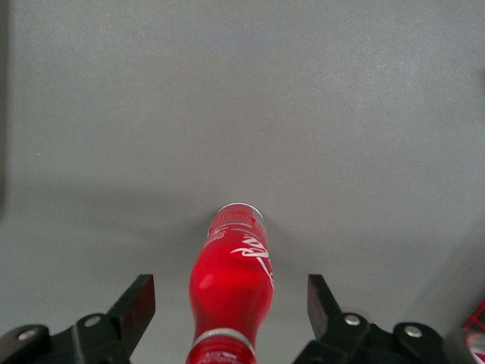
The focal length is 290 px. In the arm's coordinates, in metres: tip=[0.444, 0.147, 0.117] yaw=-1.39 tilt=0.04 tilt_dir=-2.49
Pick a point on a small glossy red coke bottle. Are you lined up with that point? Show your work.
Small glossy red coke bottle: at (232, 276)
Spot straight below the gripper: (227, 282)
Gap right in the picture: about 0.002 m
Gap up in the picture: about 0.001 m
Picture right, in the arm's axes = (cos(yaw), sin(yaw)) = (cos(-1.39), sin(-1.39)) = (0.180, -0.984)
Picture up, in the arm's axes = (-sin(yaw), cos(yaw)) = (0.984, 0.180)
Move = gap right * picture right + gap up * picture up = 0.002 * (0.180, -0.984) + 0.001 * (0.984, 0.180) = (0.001, -0.002) m
New position = tip + move = (0.444, 0.147) + (0.001, -0.002) = (0.445, 0.145) m
Length of the move = sqrt(0.001^2 + (-0.002)^2) = 0.002 m
Lined up (within 0.02 m)? 0.002 < 0.02, so yes
